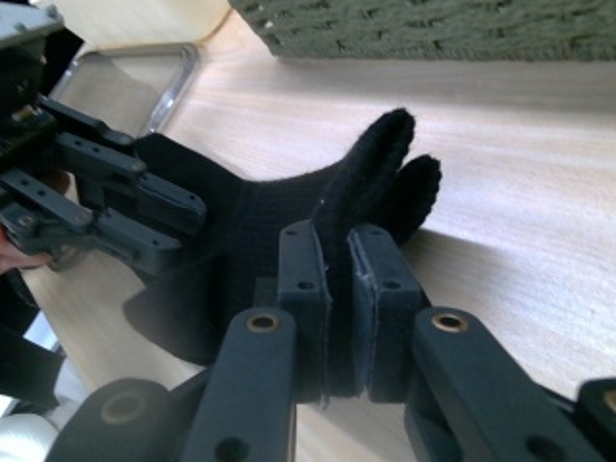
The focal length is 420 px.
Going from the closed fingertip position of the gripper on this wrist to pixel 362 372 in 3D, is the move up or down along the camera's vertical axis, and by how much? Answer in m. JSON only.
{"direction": "down", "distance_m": 0.022}

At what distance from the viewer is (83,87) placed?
1.493ft

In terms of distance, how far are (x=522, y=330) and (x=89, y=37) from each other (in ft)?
1.682

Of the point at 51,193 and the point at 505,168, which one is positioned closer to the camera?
the point at 505,168

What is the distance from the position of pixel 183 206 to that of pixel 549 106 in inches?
6.55

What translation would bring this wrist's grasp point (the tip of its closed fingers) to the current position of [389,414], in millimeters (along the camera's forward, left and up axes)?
(25, -22, -54)

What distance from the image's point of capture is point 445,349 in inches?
2.48

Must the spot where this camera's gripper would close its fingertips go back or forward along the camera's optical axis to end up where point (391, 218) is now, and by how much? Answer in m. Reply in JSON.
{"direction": "forward", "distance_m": 0.029}

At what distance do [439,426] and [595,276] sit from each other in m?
0.084

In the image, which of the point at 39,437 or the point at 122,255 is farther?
the point at 39,437

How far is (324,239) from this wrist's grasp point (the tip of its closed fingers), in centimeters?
1.0

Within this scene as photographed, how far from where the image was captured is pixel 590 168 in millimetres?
134

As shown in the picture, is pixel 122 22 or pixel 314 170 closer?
pixel 314 170

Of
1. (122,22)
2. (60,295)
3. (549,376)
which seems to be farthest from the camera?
(122,22)

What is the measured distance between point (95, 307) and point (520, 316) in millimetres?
242

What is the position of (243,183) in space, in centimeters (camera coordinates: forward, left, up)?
(22.3, 3.5, 2.5)

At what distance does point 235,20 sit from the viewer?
31.4cm

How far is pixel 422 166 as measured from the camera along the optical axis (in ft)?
0.456

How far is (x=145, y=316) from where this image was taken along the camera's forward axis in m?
0.180

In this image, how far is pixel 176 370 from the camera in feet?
0.657

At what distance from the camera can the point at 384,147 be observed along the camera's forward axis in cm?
12.6

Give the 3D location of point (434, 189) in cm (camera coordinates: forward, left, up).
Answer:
(14.2, -4.2, 1.4)

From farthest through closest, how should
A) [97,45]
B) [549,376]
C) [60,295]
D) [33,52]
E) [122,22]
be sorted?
[97,45] > [122,22] > [60,295] > [33,52] > [549,376]

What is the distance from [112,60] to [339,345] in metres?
0.452

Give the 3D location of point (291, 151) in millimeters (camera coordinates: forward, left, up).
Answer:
(218, 9, 42)

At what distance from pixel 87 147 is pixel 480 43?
19.5cm

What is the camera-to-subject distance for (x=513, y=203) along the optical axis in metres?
0.143
